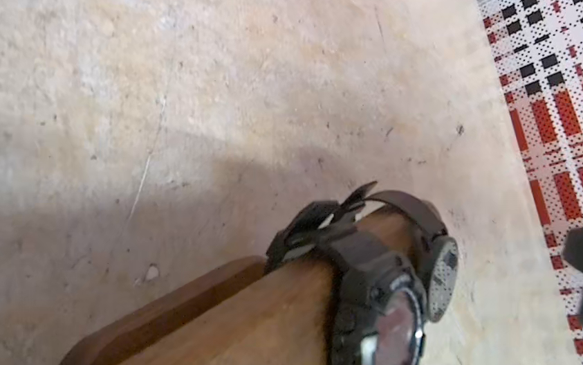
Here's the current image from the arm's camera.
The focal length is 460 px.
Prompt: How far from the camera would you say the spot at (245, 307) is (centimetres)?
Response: That's 15.5 centimetres.

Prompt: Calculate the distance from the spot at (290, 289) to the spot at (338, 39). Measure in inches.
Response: About 11.5 inches.

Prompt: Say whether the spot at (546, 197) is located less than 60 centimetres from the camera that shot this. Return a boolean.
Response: False

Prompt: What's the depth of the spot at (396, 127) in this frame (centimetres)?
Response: Maybe 44.6 centimetres.

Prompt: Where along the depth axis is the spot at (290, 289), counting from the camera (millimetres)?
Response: The depth is 167 millimetres.

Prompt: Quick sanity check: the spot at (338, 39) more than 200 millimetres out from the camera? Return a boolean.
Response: True

